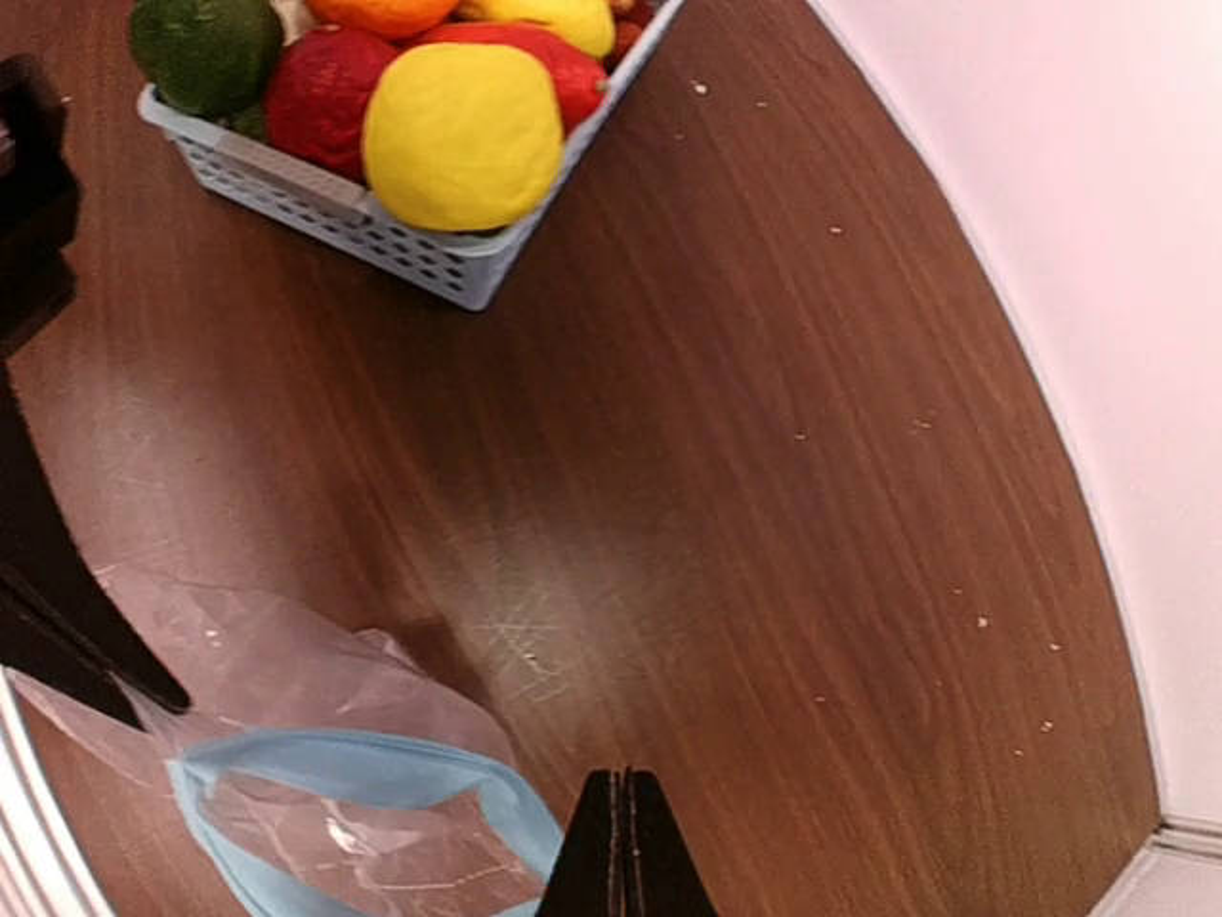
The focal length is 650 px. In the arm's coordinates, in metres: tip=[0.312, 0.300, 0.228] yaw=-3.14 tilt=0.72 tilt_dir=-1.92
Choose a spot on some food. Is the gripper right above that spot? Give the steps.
Food: at (464, 134)
Going straight down, the gripper lands at: (500, 681)
Error right in the picture ≈ -0.033 m
Error up in the picture ≈ 0.182 m
Picture right, in the arm's axes = (cos(yaw), sin(yaw)) = (cos(-3.14), sin(-3.14)) = (-1.000, -0.002)
Picture up, in the arm's axes = (-sin(yaw), cos(yaw)) = (0.002, -1.000)
Move = error right × picture right + error up × picture up = -0.033 × (-1.000, -0.002) + 0.182 × (0.002, -1.000) = (0.033, -0.182) m
Goal = tip + move = (0.312, 0.300) + (0.033, -0.182) = (0.345, 0.118) m
Distance to move = √(0.033² + (-0.182)²) = 0.185 m
Lined up (within 0.02 m)? 0.185 ≥ 0.02, so no
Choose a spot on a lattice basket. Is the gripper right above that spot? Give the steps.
Lattice basket: at (319, 201)
Going straight down, the gripper lands at: (500, 681)
Error right in the picture ≈ -0.093 m
Error up in the picture ≈ 0.196 m
Picture right, in the arm's axes = (cos(yaw), sin(yaw)) = (cos(-3.14), sin(-3.14)) = (-1.000, -0.002)
Picture up, in the arm's axes = (-sin(yaw), cos(yaw)) = (0.002, -1.000)
Move = error right × picture right + error up × picture up = -0.093 × (-1.000, -0.002) + 0.196 × (0.002, -1.000) = (0.093, -0.196) m
Goal = tip + move = (0.312, 0.300) + (0.093, -0.196) = (0.405, 0.104) m
Distance to move = √(0.093² + (-0.196)²) = 0.217 m
Lined up (within 0.02 m)? 0.217 ≥ 0.02, so no
